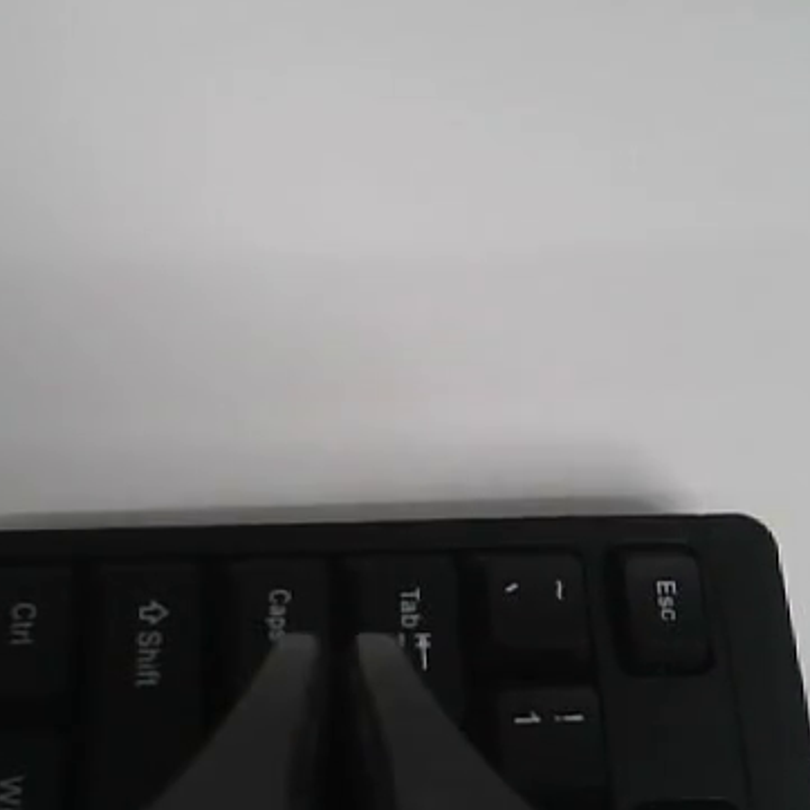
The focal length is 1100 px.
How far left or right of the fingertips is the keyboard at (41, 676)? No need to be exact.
left 4 centimeters
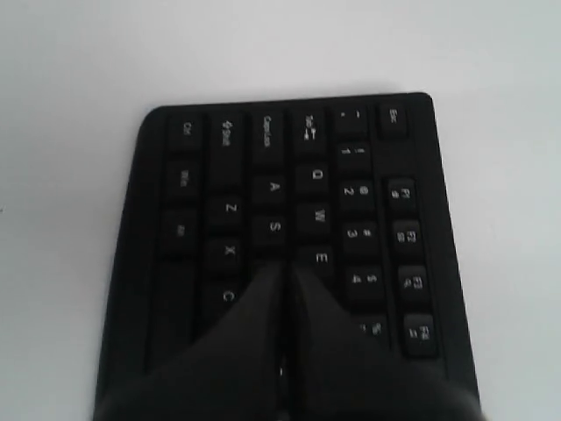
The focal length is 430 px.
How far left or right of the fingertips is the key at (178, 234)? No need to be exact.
left 4 centimeters
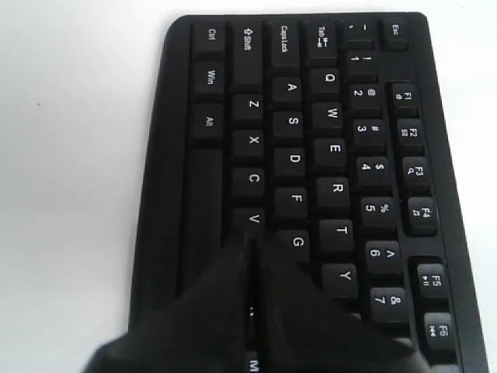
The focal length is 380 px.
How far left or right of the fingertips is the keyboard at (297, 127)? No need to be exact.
right 2 centimeters
